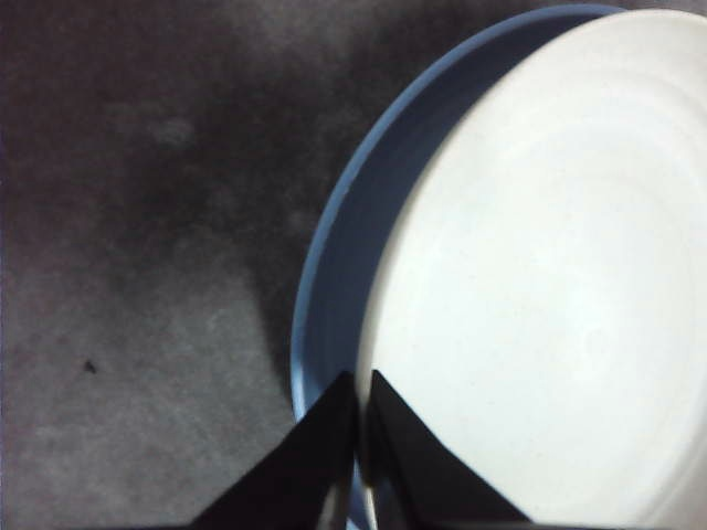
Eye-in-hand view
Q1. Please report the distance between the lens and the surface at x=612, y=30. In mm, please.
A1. 120

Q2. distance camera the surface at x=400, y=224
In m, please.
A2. 0.098

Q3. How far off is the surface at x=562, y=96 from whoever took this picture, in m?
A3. 0.128

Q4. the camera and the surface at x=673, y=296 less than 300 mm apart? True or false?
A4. true

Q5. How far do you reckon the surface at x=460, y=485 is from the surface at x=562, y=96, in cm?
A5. 10.0

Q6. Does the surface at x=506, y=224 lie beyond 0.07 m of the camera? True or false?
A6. true

